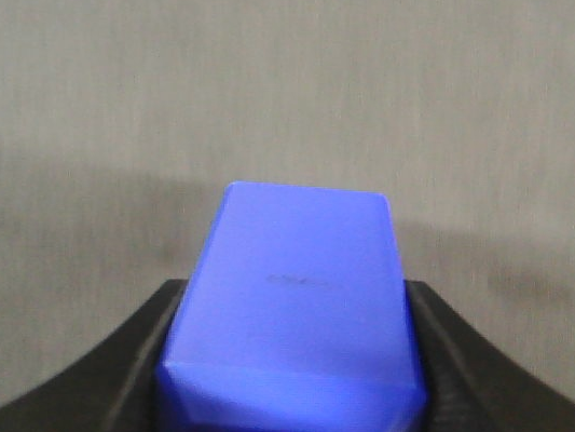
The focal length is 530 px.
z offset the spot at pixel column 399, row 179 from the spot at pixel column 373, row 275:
0.138 meters
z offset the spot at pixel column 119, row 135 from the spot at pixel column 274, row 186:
0.114 meters
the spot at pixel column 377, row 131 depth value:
0.250 meters
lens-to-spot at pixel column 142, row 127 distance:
0.261 meters
